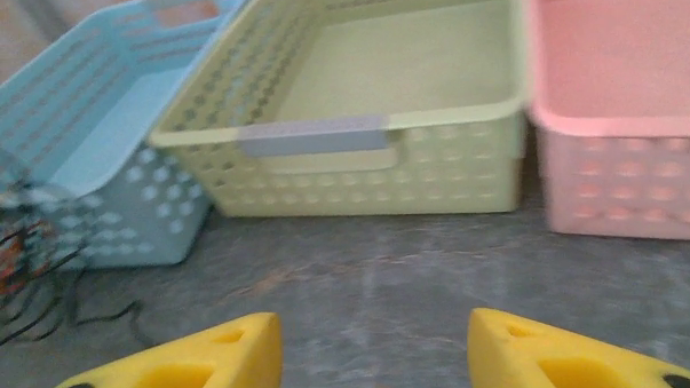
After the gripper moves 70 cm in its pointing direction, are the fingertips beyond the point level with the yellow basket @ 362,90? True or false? True.
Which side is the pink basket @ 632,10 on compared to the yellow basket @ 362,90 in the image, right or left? right
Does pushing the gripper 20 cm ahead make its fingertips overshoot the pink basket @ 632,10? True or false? False.
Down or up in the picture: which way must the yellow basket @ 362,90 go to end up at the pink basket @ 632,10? up
